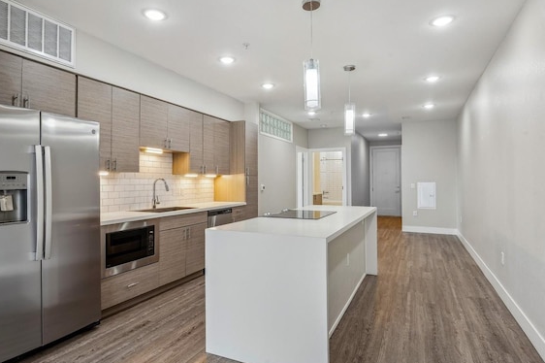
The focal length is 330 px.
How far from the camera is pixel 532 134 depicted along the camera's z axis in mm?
2477

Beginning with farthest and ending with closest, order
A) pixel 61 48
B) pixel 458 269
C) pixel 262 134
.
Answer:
pixel 262 134 → pixel 458 269 → pixel 61 48

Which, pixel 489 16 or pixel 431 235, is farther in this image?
pixel 431 235

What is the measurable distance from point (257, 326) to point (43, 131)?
202 centimetres

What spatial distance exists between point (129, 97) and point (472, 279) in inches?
178

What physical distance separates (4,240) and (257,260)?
1.64 metres

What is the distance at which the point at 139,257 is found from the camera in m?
3.24

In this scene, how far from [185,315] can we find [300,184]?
215 inches

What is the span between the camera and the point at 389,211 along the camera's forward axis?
445 inches

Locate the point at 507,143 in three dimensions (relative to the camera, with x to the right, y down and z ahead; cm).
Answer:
(216, -35, 314)

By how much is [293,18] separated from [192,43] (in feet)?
3.49

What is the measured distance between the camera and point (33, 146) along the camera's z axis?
2.21m

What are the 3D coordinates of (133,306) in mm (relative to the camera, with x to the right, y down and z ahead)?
(-1369, 1225, 3183)

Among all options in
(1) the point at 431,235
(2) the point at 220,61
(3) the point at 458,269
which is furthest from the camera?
(1) the point at 431,235

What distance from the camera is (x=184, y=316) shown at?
9.71 feet

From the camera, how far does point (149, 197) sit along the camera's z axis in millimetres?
4037

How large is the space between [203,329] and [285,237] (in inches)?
49.1

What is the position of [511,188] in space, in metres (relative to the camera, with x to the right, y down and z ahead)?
(2.11, 0.06, 3.02)

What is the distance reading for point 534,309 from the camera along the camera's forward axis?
8.21 ft

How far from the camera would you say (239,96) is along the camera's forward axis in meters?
5.27

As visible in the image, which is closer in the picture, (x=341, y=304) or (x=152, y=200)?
(x=341, y=304)

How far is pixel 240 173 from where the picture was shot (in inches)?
203

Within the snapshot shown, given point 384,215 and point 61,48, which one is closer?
point 61,48
